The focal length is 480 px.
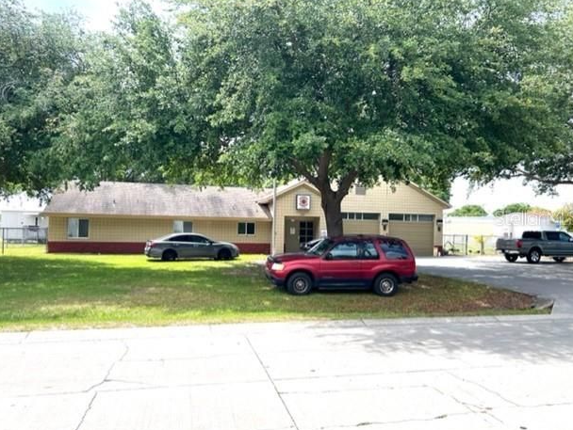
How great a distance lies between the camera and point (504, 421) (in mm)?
4728

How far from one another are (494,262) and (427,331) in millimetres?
20475

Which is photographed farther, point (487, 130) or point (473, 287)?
point (473, 287)

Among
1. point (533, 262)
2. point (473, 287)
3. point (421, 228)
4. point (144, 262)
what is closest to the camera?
point (473, 287)

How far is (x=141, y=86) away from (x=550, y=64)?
1113 centimetres

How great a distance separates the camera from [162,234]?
30.6m

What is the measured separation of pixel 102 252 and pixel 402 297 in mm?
21452

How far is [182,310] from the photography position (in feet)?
35.6

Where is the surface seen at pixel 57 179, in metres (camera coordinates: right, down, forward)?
(-7.59, -1.19, 15.96)

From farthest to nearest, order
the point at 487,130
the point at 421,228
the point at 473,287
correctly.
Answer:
the point at 421,228 → the point at 473,287 → the point at 487,130

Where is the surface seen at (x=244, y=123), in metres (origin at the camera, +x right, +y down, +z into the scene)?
(-1.14, -2.48, 13.08)

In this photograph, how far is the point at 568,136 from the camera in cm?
1303

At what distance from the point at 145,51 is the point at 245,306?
7.19m

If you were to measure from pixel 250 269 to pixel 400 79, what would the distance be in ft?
35.4

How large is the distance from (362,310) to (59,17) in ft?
43.4

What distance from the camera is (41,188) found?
20997 mm

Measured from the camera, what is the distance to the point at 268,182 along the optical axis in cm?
1763

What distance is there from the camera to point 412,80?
36.1ft

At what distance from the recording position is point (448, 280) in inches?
670

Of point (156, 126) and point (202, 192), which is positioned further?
point (202, 192)

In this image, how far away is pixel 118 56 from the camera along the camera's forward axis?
13.2 m

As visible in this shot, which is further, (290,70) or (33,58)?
(33,58)

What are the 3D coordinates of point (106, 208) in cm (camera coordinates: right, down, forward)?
(-1092, -40, 2910)
